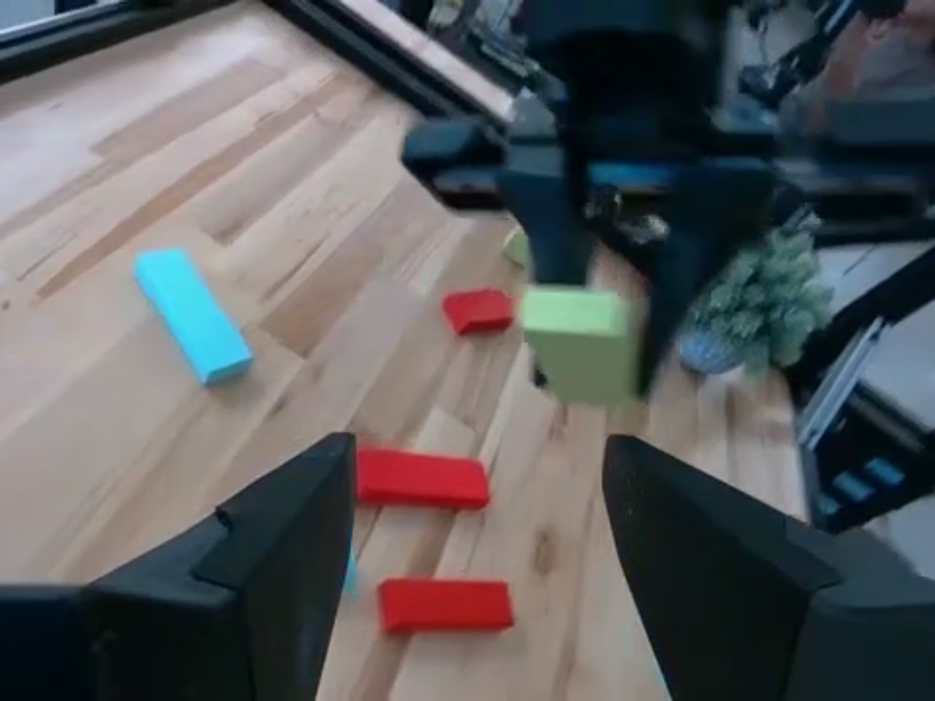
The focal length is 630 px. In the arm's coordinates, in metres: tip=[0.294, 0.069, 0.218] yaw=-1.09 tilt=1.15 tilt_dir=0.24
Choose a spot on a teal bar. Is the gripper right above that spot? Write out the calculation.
Teal bar: pixel (189, 310)
Going straight down, the gripper lands: below the picture
Offset right in the picture ≈ -0.064 m
Offset up in the picture ≈ 0.208 m
Picture right, in the arm's axes = (cos(yaw), sin(yaw)) = (cos(-1.09), sin(-1.09)) = (0.462, -0.887)
Picture up, in the arm's axes = (-sin(yaw), cos(yaw)) = (0.887, 0.462)
Move = offset right × picture right + offset up × picture up = -0.064 × (0.462, -0.887) + 0.208 × (0.887, 0.462) = (0.155, 0.153) m
New position = tip + move = (0.294, 0.069) + (0.155, 0.153) = (0.449, 0.222) m
Distance to move = √(0.155² + 0.153²) = 0.218 m
Lined up (within 0.02 m)? 0.218 ≥ 0.02, so no
